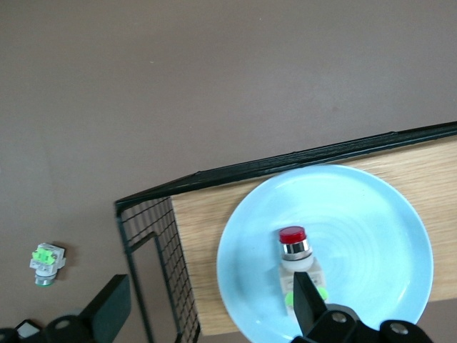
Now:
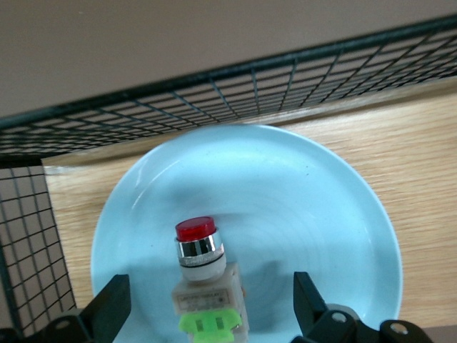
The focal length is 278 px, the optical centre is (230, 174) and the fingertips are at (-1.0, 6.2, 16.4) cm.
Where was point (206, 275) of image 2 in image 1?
[301, 266]
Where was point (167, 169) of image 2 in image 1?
[266, 194]
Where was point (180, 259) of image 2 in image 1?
[283, 255]
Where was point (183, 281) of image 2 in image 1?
[287, 270]
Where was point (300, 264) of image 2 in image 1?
[359, 257]
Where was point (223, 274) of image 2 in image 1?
[311, 266]
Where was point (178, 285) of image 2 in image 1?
[284, 272]
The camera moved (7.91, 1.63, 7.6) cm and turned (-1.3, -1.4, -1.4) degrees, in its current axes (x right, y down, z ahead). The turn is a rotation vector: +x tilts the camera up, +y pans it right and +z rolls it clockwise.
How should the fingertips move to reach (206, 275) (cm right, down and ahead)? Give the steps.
Same point in image 1: (301, 266)
Lens distortion: small
Corrected for the turn = (301, 266) rotated by (1.3, 1.4, 1.4) degrees = (306, 261)
Parallax in x = 306 - 206 = 100 px
Pixels from centre = 306 - 230 = 76 px
Depth = (focal length * move right - pixels from centre * move ahead) / parallax = (278 * 7.91 - 76 * 7.6) / 100 = (2198.98 - 577.6) / 100 = 1621.38 / 100 = 16.2 cm
Right of the camera = (x - centre x) * depth / focal length = (206 - 230) * 16.2 / 278 = -1.4 cm
Down from the camera = (y - centre y) * depth / focal length = (275 - 174) * 16.2 / 278 = 5.9 cm
From the fingertips = (right, down, depth) - fingertips = (-1.4, 5.9, 16.2) - (-1.0, 6.2, 16.4) = (-0.4, -0.3, -0.2) cm
If I closed now, would that point be between the fingertips? yes
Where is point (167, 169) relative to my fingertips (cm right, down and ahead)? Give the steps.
Same point in image 1: (266, 194)
Lens distortion: small
Corrected for the turn = (266, 194) rotated by (1.3, 1.4, 1.4) degrees = (272, 189)
Parallax in x = 272 - 167 = 105 px
Pixels from centre = 272 - 230 = 42 px
Depth = (focal length * move right - pixels from centre * move ahead) / parallax = (278 * 7.91 - 42 * 7.6) / 105 = (2198.98 - 319.2) / 105 = 1879.78 / 105 = 17.9 cm
Right of the camera = (x - centre x) * depth / focal length = (167 - 230) * 17.9 / 278 = -4.1 cm
Down from the camera = (y - centre y) * depth / focal length = (169 - 174) * 17.9 / 278 = -0.3 cm
From the fingertips = (right, down, depth) - fingertips = (-4.1, -0.3, 17.9) - (-1.0, 6.2, 16.4) = (-3.1, -6.5, 1.5) cm
If I closed now, would that point be between the fingertips? no
